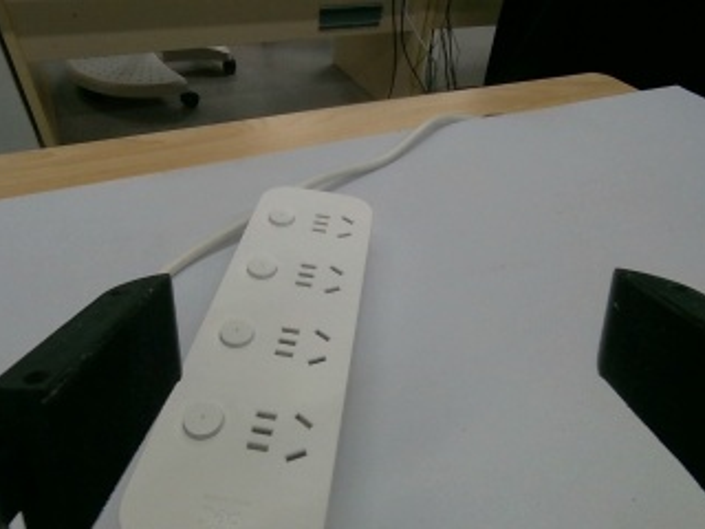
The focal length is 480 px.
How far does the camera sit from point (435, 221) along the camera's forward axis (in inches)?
13.20

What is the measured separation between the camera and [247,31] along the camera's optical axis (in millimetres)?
1366

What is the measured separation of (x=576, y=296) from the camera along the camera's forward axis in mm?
296

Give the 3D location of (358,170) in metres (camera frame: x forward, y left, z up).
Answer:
(0.362, -0.004, 0.071)

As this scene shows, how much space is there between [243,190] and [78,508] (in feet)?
0.95

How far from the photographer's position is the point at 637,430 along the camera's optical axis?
0.23m

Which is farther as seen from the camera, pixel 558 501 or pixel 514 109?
pixel 514 109

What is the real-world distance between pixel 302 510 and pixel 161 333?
100 mm

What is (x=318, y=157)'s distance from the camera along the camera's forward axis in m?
0.38

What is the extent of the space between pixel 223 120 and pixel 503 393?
1.63 m

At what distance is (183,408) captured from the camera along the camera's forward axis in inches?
7.08

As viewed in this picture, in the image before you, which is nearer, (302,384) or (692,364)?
(692,364)

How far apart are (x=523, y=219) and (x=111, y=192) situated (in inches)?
11.41

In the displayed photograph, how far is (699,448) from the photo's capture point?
75 millimetres

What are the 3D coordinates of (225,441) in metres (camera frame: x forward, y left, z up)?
(0.172, 0.046, -0.065)

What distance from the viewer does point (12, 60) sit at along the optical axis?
112.8cm

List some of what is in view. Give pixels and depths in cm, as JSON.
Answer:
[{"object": "strip", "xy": [269, 353], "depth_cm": 20.3}]

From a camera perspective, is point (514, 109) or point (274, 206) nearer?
point (274, 206)
